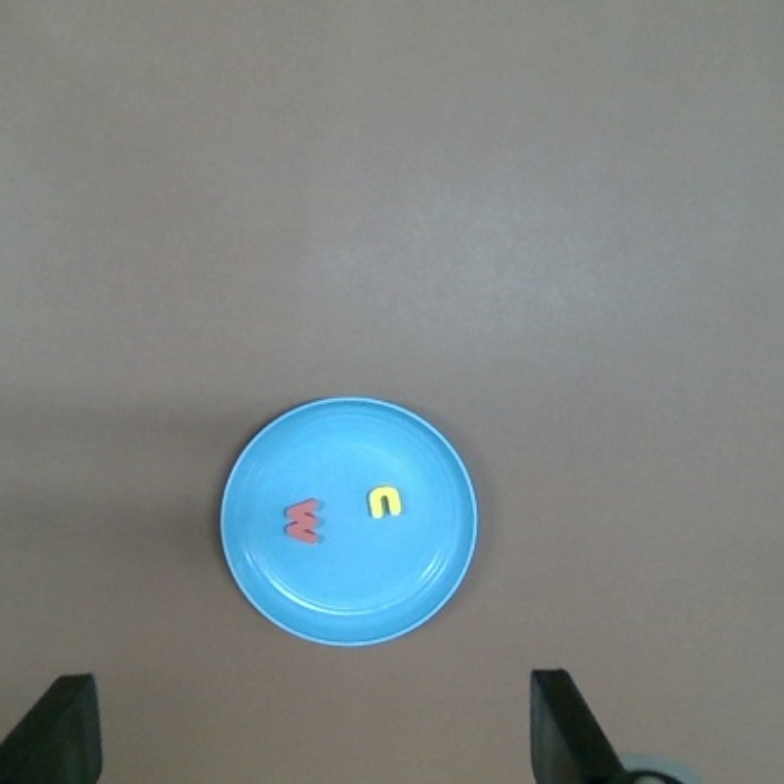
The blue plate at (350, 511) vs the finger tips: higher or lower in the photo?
Higher.
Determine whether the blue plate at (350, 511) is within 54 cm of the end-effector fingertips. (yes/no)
Yes.
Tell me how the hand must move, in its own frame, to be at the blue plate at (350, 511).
0.3 cm to the right, 6.5 cm down, 41.5 cm forward.
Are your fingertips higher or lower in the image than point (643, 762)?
Higher.
